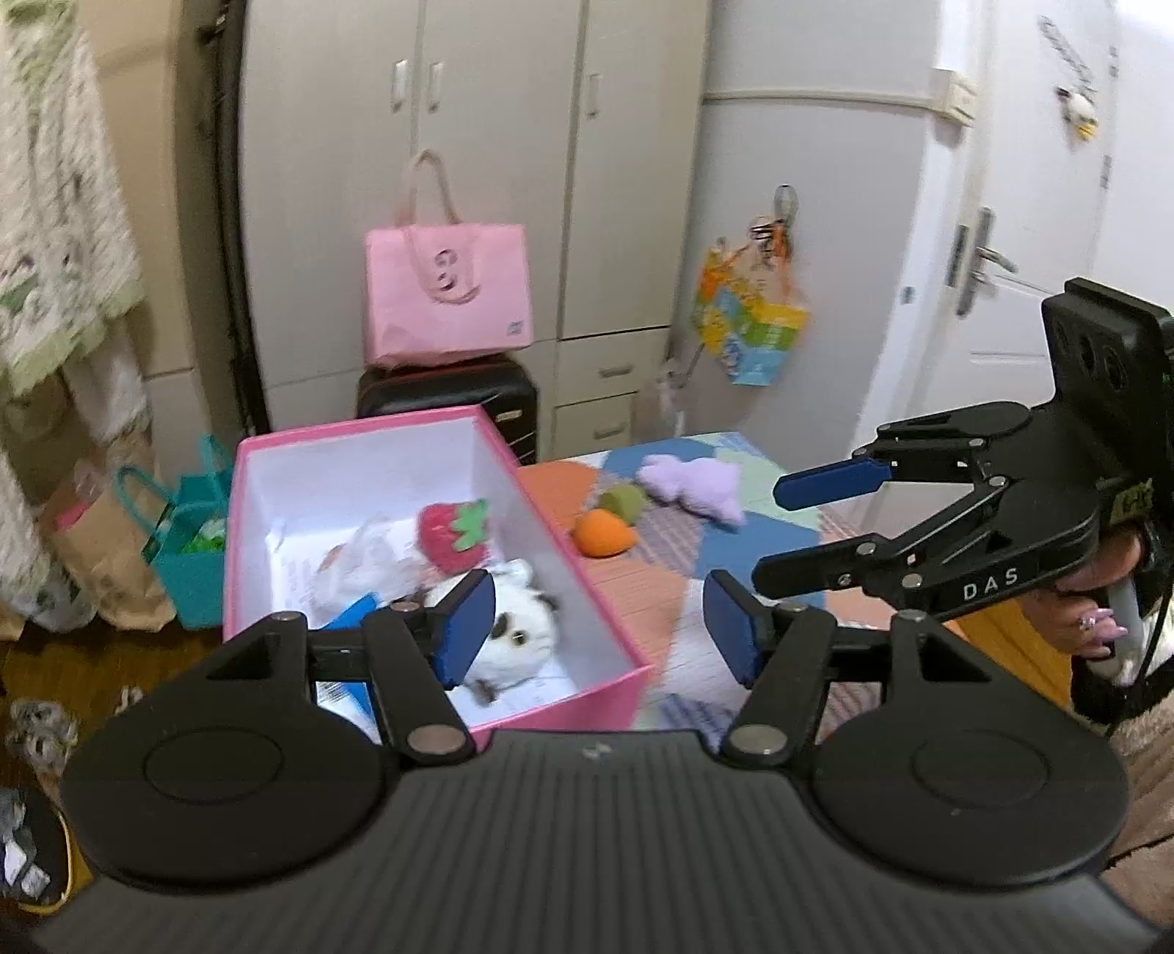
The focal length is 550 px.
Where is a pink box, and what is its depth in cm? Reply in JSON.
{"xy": [573, 705], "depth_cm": 23.5}
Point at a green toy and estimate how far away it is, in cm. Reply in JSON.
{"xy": [624, 503], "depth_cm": 49.7}
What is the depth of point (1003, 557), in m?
0.13
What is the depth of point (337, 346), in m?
1.05
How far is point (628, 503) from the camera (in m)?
0.50
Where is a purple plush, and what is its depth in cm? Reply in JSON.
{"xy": [698, 489], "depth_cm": 52.7}
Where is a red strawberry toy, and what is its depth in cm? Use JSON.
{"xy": [452, 533], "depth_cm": 39.6}
